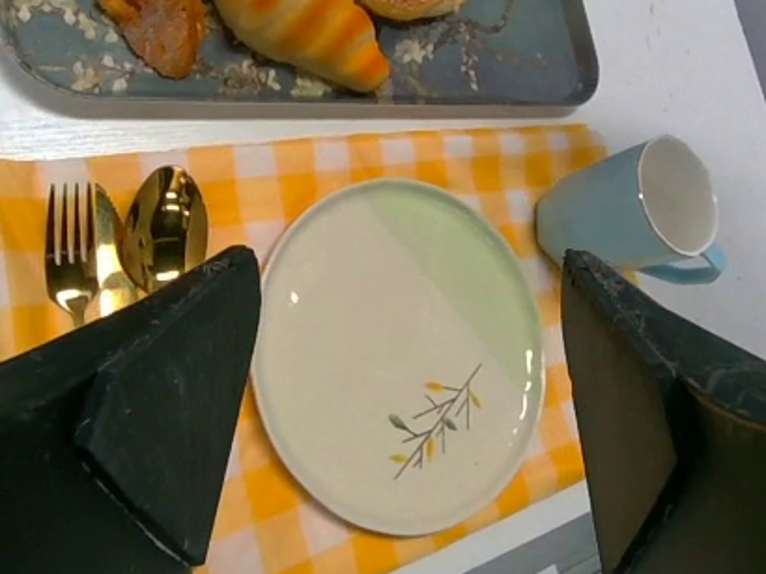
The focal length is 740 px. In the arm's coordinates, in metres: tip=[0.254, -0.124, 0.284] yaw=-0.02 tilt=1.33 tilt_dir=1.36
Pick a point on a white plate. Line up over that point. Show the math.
White plate: pixel (402, 354)
Where the gripper would land: (94, 385)
Gap right in the image ≈ 0.171 m
Gap up in the image ≈ 0.030 m
Image right, in the arm's axes = (cos(yaw), sin(yaw)) = (cos(-0.02), sin(-0.02)) = (1.000, -0.020)
Image up, in the arm's axes = (-sin(yaw), cos(yaw)) = (0.020, 1.000)
Move = gap right × image right + gap up × image up = 0.171 × (1.000, -0.020) + 0.030 × (0.020, 1.000) = (0.172, 0.027) m
New position = tip + move = (0.254, -0.124) + (0.172, 0.027) = (0.426, -0.097) m
Distance to move = √(0.172² + 0.027²) = 0.174 m
Lined up before moving (within 0.02 m)? 0.174 ≥ 0.02, so no
